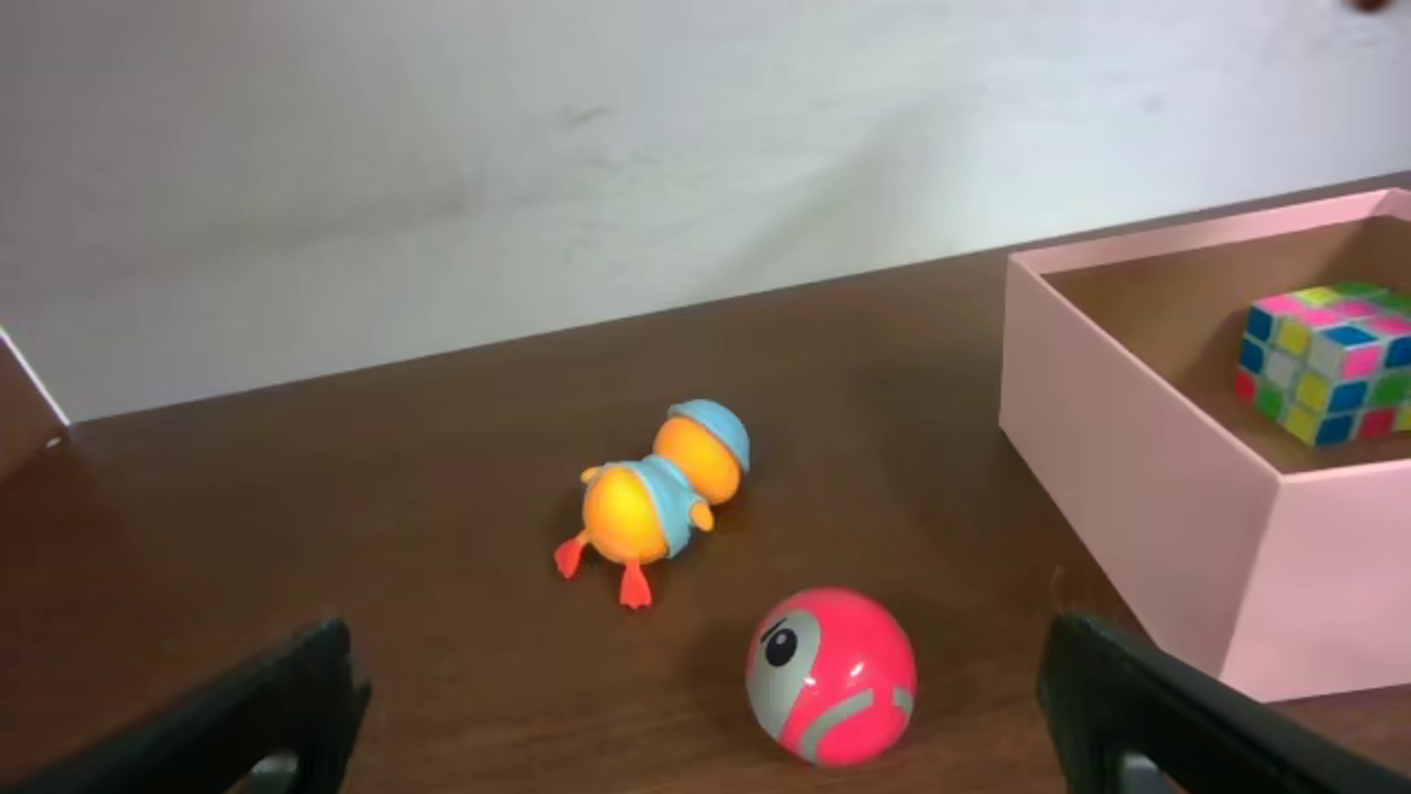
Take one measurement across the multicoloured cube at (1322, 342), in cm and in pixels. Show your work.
Real size ≈ 8.1 cm
Endpoints: (1322, 285), (1322, 446)
Apparent size = 446 - 285 = 161 px
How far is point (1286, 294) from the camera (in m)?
0.359
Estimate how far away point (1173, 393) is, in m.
0.225
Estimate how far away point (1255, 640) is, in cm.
21.2
